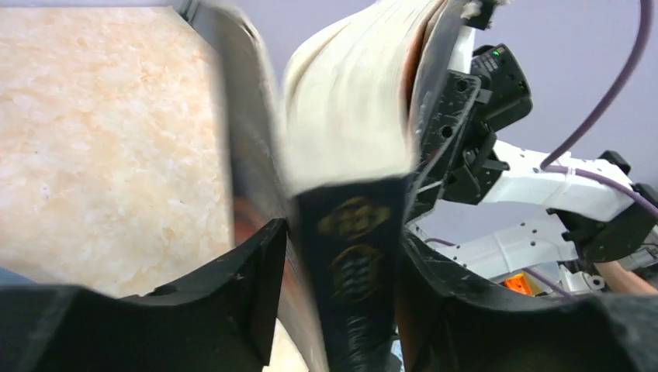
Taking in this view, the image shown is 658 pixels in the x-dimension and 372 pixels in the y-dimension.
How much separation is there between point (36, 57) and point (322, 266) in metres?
0.62

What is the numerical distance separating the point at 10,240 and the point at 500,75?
0.51 meters

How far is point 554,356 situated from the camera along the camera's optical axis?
3.8cm

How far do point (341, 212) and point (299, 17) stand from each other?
2.540 ft

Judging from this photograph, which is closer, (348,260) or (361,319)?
(348,260)

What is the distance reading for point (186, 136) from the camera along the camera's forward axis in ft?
1.92

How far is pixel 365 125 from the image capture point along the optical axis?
9.9 centimetres

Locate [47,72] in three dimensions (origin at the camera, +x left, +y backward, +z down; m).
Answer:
(0.422, -0.488, -0.167)

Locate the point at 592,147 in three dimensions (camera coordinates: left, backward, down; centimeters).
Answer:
(-47.4, -60.9, -7.1)

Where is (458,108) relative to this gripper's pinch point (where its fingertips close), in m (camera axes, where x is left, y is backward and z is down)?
(-0.086, -0.084, -0.074)

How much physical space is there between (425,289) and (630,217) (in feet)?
1.52

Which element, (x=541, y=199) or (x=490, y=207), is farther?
(x=490, y=207)

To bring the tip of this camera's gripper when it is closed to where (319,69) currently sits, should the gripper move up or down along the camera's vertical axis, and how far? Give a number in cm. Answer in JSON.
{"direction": "up", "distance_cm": 5.5}

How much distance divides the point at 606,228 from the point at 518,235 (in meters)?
0.10

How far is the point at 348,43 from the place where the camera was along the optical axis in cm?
10.4

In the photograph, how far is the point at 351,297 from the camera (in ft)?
0.39

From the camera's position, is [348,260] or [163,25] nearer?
[348,260]

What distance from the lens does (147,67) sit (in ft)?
2.04

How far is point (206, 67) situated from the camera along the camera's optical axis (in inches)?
28.79

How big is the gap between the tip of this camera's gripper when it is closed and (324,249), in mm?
45

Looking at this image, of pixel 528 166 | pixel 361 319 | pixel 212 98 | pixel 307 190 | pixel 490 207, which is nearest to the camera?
pixel 307 190

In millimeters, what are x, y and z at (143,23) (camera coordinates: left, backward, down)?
(395, -688, -337)

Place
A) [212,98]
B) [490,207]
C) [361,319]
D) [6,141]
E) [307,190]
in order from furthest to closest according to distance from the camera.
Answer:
[490,207], [212,98], [6,141], [361,319], [307,190]

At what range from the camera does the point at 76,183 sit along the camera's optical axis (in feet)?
1.39

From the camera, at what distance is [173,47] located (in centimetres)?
70.2

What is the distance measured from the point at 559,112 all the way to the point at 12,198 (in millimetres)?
858

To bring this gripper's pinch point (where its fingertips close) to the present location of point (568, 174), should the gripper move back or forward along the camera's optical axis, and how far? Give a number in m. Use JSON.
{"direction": "forward", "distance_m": 0.226}
